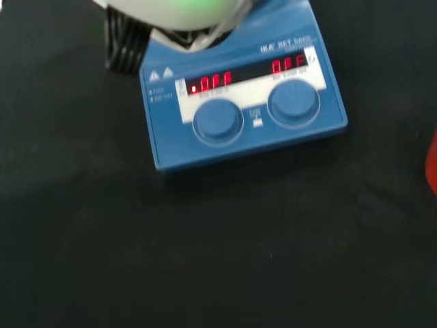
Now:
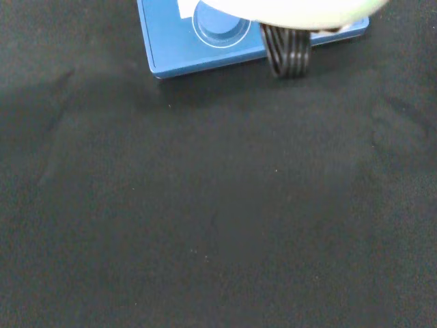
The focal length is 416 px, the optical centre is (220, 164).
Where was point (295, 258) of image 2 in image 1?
out of view
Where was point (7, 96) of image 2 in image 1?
[27, 194]
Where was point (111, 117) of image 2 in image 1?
[120, 210]
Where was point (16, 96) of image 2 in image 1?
[35, 193]
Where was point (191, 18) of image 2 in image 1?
[191, 122]
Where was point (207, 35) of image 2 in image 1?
[206, 137]
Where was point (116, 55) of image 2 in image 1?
[126, 154]
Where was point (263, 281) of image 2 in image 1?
out of view
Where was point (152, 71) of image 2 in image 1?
[158, 168]
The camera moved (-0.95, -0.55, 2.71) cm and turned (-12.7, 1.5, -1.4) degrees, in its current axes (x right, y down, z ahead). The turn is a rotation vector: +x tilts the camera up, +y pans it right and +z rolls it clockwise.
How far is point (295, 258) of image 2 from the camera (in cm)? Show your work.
In image 1: out of view, so can't triangulate
Estimated depth ~ 26.3 cm
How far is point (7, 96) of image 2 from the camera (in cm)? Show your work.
In image 1: (27, 194)
Lens distortion: small
With the camera's turn undone = (27, 194) rotated by (12.7, -1.5, 1.4) degrees = (12, 96)
Shift in x = 12 - 7 = 5 px, too small to triangulate
Estimated depth ~ 34.4 cm
